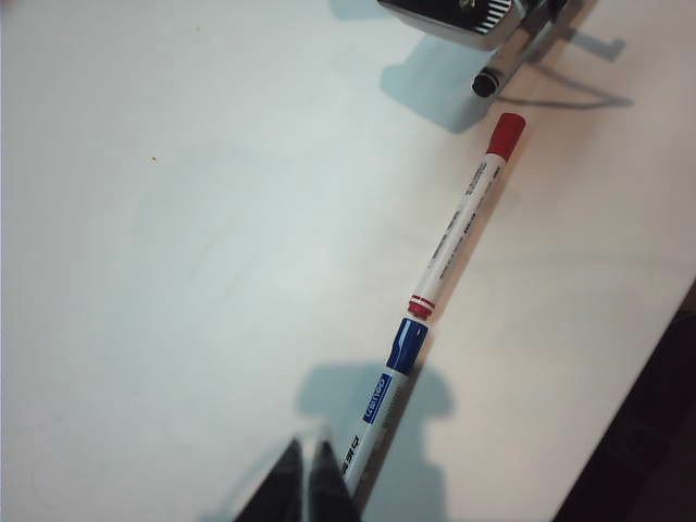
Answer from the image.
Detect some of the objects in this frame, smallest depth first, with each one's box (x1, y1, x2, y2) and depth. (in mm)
- blue capped marker: [341, 318, 428, 496], 276 mm
- red capped marker: [408, 113, 525, 320], 315 mm

